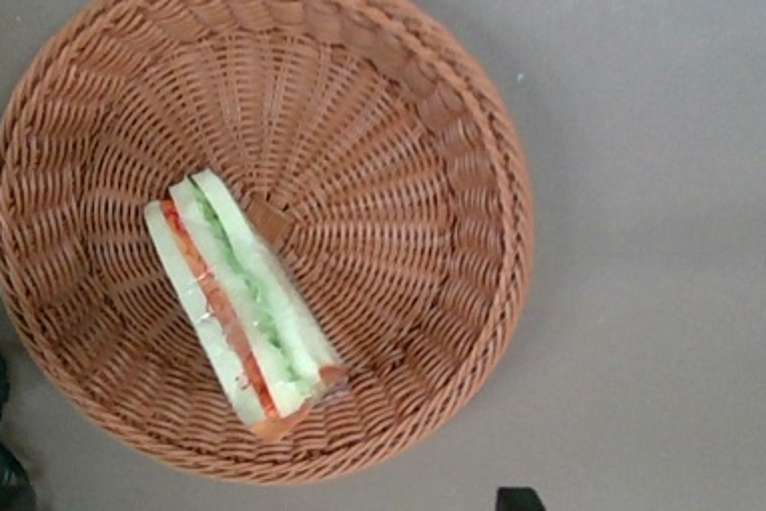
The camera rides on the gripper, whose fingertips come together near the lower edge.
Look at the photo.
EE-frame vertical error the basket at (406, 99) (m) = up 0.09
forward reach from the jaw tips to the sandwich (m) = 0.23
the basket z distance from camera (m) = 0.43
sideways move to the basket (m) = right 0.06
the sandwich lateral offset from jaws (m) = left 0.03
